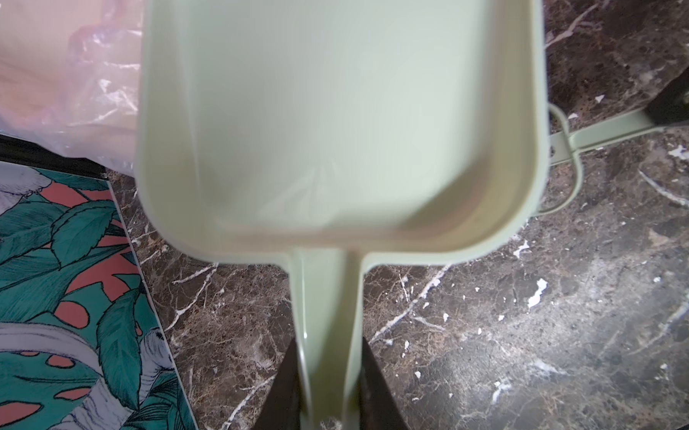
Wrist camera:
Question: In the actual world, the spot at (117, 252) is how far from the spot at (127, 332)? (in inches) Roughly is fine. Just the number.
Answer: 6

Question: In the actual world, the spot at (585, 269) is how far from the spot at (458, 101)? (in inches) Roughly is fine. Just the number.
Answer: 12

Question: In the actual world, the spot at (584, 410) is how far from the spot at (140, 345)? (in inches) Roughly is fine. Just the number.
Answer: 24

